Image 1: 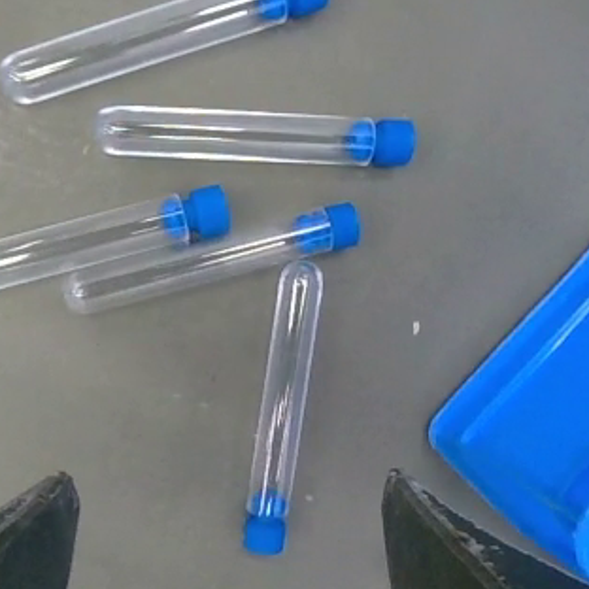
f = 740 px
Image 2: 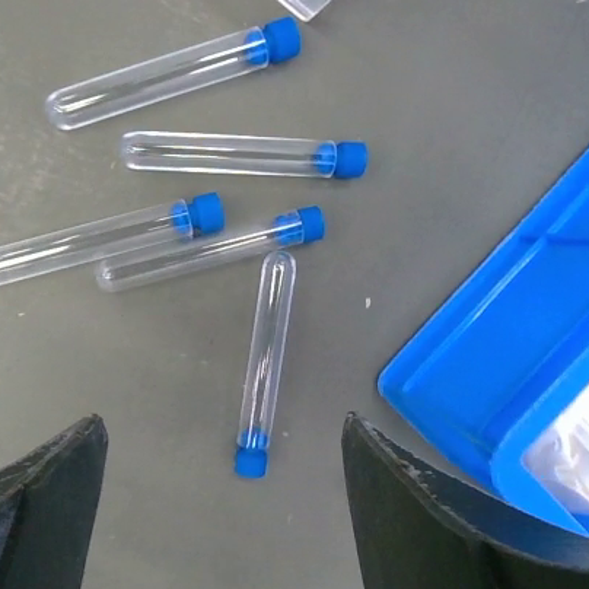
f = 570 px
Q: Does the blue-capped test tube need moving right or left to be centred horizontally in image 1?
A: Right.
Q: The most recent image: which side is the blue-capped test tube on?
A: Left.
